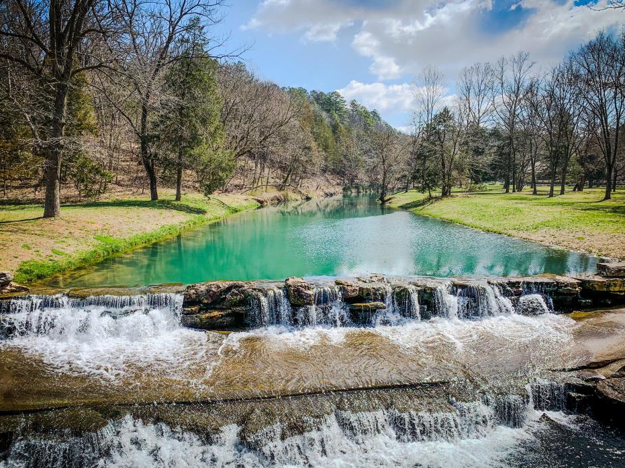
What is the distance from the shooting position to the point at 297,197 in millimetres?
57714

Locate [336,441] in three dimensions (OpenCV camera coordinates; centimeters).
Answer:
(42, 366, 635)

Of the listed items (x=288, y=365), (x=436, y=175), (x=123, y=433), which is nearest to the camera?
(x=123, y=433)

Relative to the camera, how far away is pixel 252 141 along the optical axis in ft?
151

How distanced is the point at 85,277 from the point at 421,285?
11.9m

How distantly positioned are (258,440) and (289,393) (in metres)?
1.12

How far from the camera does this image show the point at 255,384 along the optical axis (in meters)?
7.31

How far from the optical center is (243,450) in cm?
601

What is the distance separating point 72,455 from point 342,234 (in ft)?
65.9

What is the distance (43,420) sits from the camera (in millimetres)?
6156

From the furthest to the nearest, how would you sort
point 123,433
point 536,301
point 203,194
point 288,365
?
point 203,194, point 536,301, point 288,365, point 123,433

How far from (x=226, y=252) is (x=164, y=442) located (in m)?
13.4

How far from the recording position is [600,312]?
11272 mm

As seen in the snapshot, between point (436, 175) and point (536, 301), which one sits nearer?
point (536, 301)

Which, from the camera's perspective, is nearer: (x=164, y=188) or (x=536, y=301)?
(x=536, y=301)

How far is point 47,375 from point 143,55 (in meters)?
17.2

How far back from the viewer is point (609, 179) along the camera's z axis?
3118 cm

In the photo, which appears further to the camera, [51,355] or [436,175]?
[436,175]

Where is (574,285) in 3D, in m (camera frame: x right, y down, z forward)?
(8.35, 1.66, 11.60)

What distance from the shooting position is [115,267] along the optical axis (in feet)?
48.5

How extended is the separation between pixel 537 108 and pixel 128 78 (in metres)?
45.5

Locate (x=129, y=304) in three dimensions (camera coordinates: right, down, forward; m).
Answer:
(-5.25, 2.03, 10.24)

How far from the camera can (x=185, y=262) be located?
16479mm
